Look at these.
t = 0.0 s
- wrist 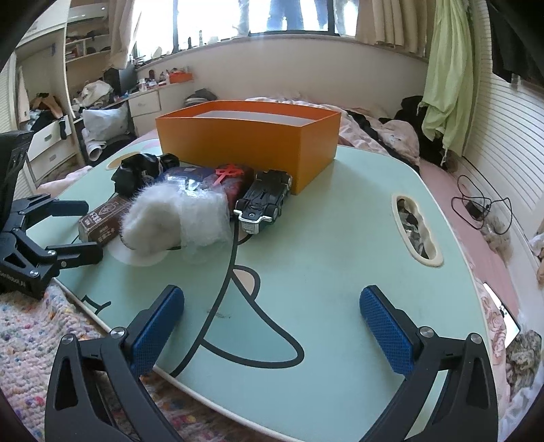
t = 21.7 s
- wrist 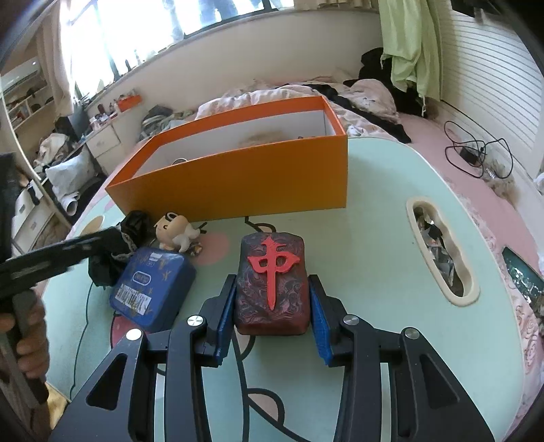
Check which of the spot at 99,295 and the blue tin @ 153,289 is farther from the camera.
the spot at 99,295
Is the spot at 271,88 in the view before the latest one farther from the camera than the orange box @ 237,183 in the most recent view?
yes
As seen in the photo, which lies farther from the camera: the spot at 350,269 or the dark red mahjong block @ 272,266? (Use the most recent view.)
the spot at 350,269
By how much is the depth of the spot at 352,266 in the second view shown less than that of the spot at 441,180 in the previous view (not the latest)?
481mm
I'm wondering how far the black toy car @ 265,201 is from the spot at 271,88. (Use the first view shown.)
around 1453mm
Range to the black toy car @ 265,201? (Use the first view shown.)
around 144mm
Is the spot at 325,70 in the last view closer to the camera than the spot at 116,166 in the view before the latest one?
no
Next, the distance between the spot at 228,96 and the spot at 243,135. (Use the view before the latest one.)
around 1524mm
